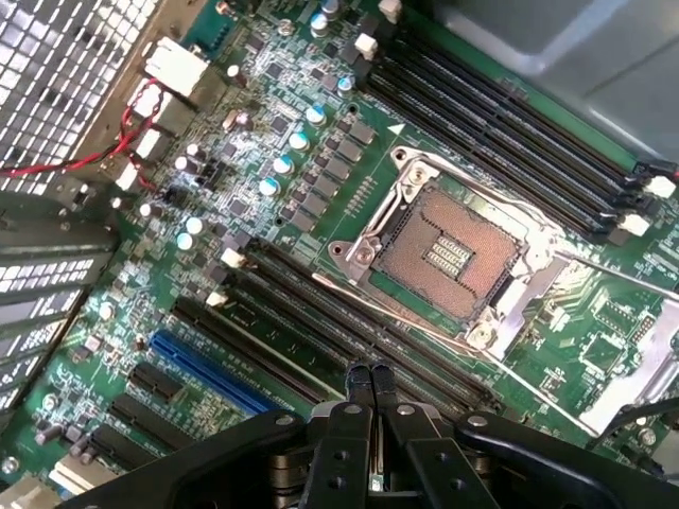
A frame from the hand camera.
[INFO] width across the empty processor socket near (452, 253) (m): 0.059
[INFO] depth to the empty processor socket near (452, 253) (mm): 208
